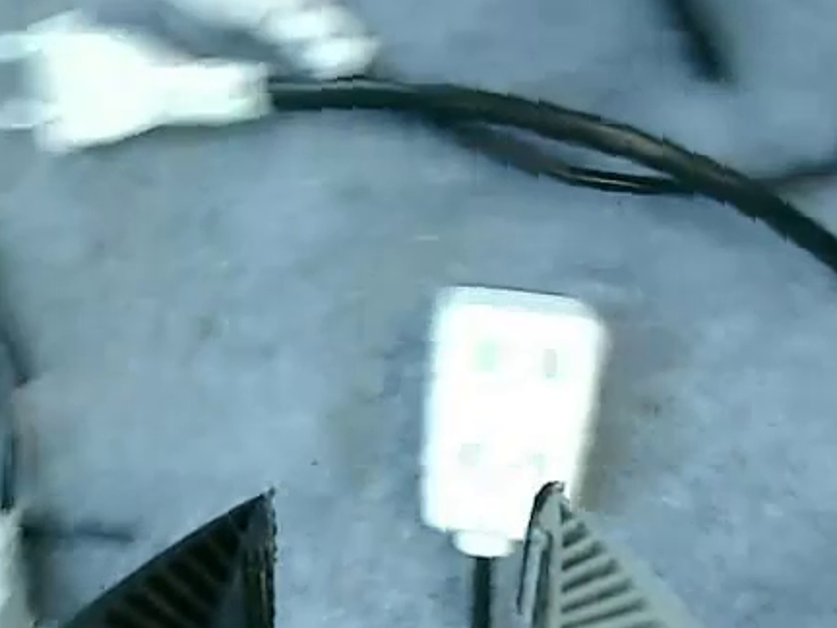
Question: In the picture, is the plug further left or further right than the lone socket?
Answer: left

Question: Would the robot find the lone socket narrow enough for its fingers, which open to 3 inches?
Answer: yes

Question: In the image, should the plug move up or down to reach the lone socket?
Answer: down

